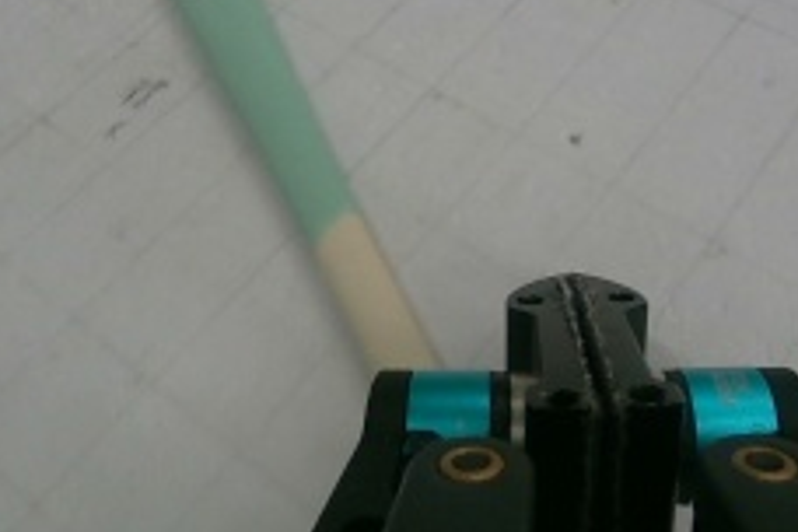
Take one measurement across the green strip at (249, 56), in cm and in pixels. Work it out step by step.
Physical size ~ 1.4 cm
Opposite edges: (218, 74), (282, 39)
Apparent size = sqrt((282 - 218)**2 + (74 - 39)**2) = 73 px
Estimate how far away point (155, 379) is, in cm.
11.7
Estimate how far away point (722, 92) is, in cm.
13.6
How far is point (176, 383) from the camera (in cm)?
11.6
